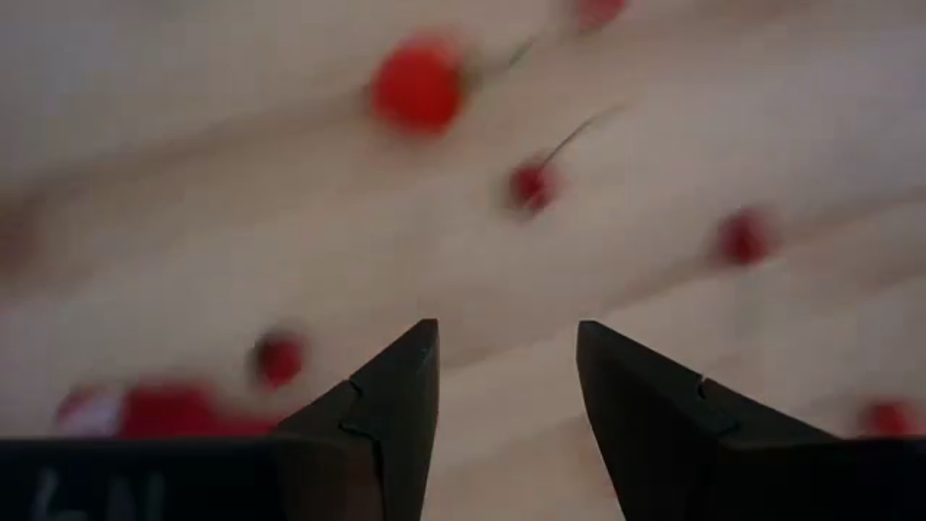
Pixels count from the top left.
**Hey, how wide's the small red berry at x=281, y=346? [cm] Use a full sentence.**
Edge to edge, the small red berry at x=281, y=346 spans 2.1 centimeters.

